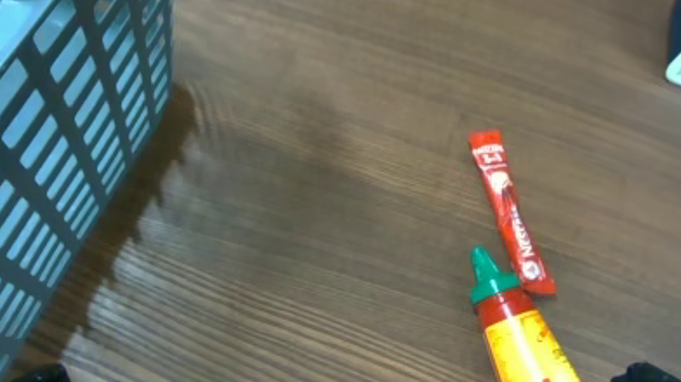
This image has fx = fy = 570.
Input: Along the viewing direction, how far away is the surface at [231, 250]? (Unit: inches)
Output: 18 inches
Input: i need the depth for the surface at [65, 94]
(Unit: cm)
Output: 27 centimeters
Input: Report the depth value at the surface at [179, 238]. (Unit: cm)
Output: 44 centimeters
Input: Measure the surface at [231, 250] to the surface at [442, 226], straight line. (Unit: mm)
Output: 176 millimeters
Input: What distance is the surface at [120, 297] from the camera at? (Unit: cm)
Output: 42 centimeters
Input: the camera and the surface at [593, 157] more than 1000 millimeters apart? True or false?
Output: false
